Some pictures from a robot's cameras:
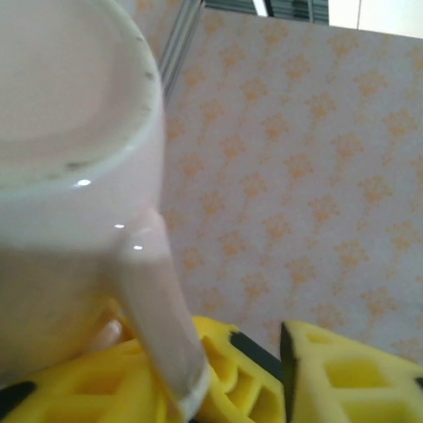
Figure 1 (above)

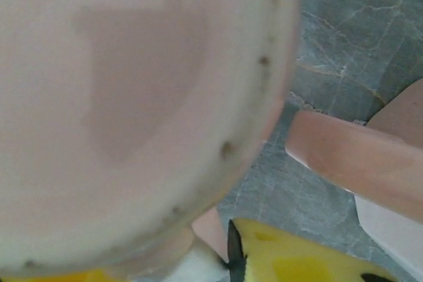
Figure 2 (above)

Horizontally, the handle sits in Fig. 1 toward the left.
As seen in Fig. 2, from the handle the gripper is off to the left.
